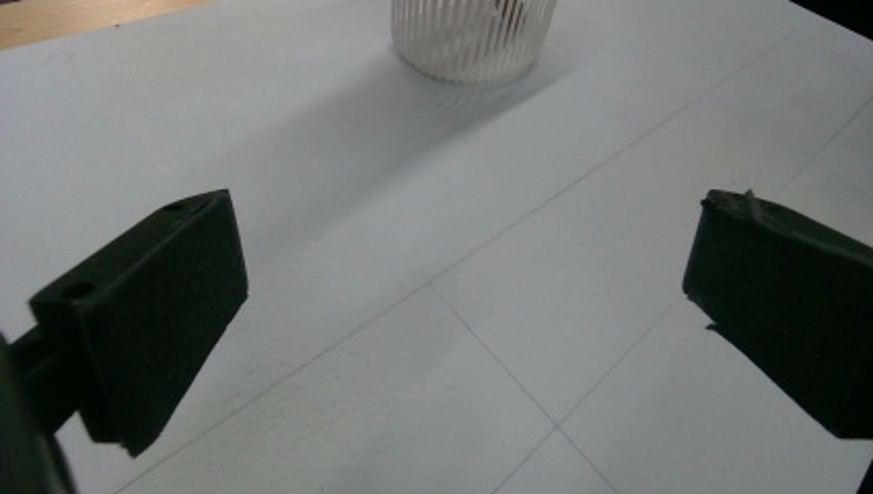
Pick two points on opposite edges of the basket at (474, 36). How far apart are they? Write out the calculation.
Physical size ≈ 11.3 cm
Edge pixels: (394, 42), (544, 42)
Size in the image = 544 - 394 = 150 px
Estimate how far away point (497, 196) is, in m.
0.278
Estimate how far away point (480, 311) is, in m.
0.231
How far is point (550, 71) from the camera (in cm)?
36.0
